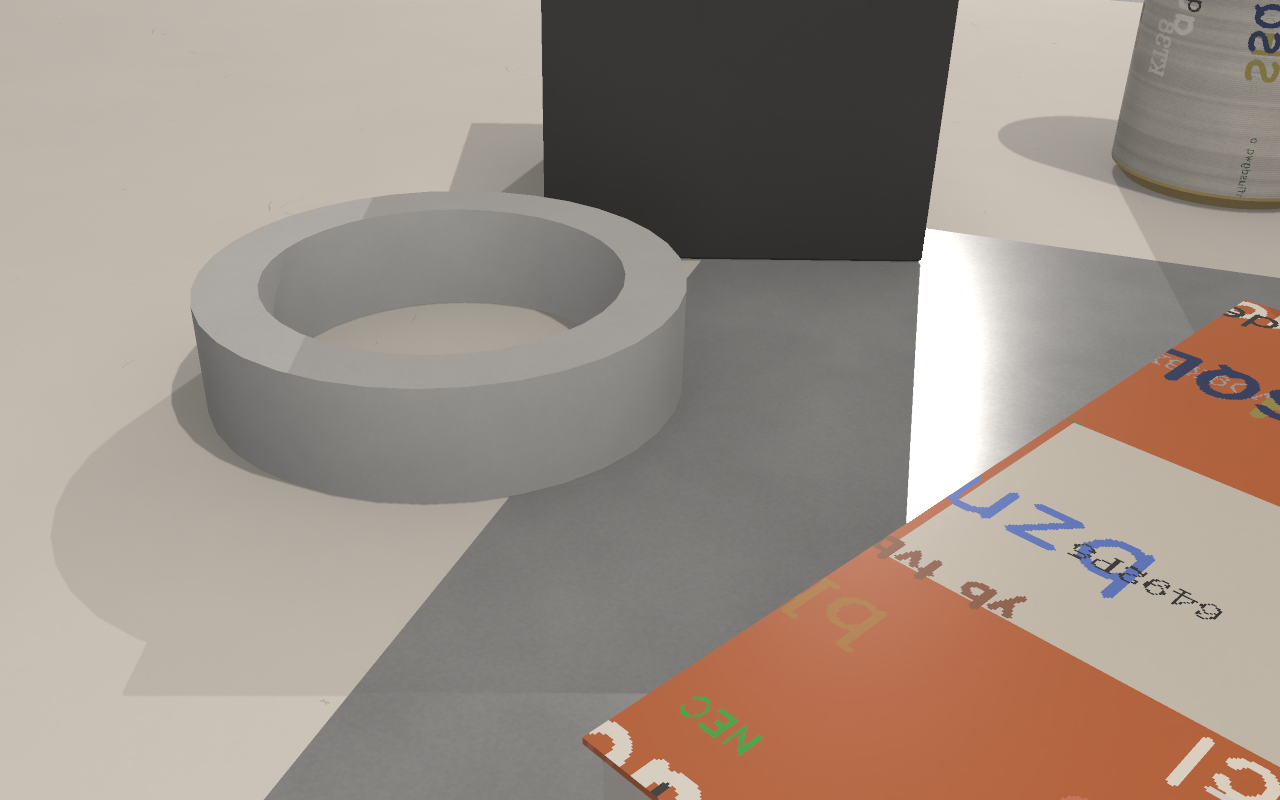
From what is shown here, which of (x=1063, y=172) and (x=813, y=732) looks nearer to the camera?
(x=813, y=732)

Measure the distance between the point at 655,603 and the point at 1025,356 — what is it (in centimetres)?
12.7

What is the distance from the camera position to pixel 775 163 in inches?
12.51

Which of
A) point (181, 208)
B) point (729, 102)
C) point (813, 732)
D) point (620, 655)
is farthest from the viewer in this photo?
point (181, 208)

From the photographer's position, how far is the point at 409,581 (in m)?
0.206

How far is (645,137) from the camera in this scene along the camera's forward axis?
314mm

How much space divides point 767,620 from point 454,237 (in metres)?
0.163

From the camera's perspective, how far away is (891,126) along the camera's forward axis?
31.4cm

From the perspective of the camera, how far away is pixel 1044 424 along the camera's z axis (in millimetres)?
257

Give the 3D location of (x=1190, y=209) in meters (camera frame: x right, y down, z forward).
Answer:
(0.168, -0.058, 0.375)

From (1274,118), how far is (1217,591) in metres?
0.244

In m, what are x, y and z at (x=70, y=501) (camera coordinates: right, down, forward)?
(-0.104, 0.019, 0.224)

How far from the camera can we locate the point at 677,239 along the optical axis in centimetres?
32.7

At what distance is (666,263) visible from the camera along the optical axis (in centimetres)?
26.6

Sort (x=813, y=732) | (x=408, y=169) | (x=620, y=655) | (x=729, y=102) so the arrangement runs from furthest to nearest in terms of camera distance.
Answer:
(x=408, y=169) → (x=729, y=102) → (x=620, y=655) → (x=813, y=732)

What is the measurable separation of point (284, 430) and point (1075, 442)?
5.45 inches

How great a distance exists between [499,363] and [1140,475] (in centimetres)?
11.0

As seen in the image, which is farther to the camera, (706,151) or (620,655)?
(706,151)

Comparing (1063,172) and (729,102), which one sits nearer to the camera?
(729,102)

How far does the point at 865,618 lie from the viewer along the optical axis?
0.161 m

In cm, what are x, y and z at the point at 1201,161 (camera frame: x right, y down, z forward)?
(16.9, -7.2, 37.1)

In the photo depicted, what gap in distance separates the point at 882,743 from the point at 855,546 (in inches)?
3.07

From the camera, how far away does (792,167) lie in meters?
0.318
